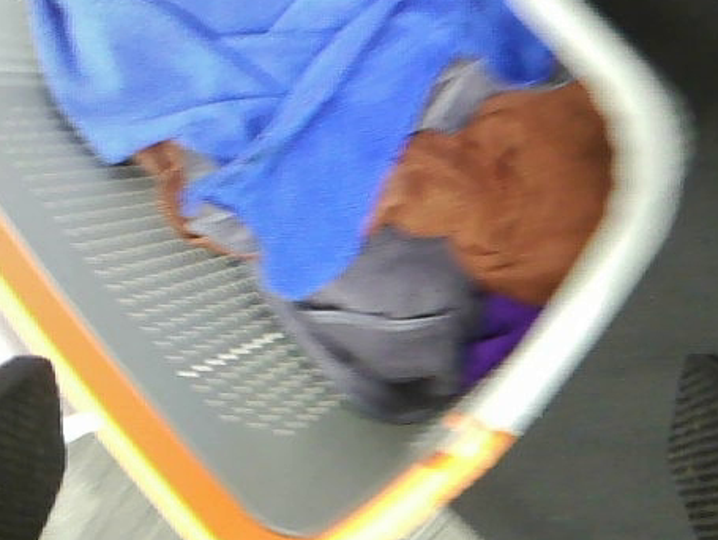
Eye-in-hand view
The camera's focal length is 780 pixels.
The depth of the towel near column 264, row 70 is 41 centimetres.
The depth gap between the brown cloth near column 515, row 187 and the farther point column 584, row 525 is 8 centimetres.
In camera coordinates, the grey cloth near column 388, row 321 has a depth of 42 centimetres.
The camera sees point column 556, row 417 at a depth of 45 centimetres.
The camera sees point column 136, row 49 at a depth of 43 centimetres.
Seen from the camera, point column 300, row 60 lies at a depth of 40 centimetres.
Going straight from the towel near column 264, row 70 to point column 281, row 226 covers 9 centimetres.
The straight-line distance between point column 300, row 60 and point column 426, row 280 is 13 centimetres.
